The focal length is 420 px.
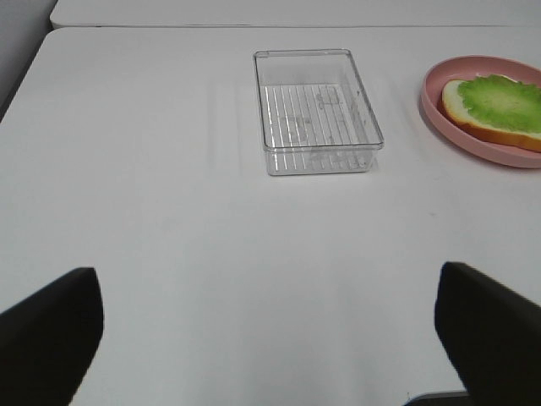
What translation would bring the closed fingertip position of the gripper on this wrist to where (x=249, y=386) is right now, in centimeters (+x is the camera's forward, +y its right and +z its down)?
(21.2, -1.5, 12.8)

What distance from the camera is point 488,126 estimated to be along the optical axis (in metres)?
0.503

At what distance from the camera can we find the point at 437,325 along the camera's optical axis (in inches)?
4.80

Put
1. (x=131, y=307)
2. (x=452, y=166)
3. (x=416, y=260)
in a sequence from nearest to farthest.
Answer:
1. (x=131, y=307)
2. (x=416, y=260)
3. (x=452, y=166)

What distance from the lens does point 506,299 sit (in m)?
0.095

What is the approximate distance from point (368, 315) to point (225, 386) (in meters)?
0.138

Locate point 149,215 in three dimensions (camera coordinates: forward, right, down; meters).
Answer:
(0.439, -0.126, 0.032)

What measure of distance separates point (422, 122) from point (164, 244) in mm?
362

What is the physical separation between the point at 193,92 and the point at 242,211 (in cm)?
21.6

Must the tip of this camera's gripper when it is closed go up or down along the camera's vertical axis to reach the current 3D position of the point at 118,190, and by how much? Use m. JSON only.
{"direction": "up", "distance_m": 0.025}

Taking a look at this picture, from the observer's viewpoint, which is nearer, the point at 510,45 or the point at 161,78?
the point at 161,78

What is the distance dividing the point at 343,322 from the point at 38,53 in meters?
0.575

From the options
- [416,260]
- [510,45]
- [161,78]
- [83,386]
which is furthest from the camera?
[510,45]

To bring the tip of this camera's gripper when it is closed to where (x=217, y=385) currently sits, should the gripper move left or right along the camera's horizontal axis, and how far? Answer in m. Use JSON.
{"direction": "left", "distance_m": 0.040}

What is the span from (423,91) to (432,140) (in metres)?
0.070

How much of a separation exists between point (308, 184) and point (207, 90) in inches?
8.42

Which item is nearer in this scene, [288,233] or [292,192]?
[288,233]

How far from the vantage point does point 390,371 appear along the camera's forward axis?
344mm

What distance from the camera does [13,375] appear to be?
0.081m

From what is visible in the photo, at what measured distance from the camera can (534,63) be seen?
645 millimetres

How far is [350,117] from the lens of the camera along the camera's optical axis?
55.2cm

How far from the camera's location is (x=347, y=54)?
1.846 ft

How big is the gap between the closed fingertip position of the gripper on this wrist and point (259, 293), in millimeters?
273

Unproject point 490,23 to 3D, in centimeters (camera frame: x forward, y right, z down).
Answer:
(71.9, 37.9, -27.5)

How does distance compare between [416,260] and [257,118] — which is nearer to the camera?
[416,260]

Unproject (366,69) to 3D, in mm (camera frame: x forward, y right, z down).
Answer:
(624, 145, -171)

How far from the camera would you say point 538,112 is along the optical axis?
0.521 m
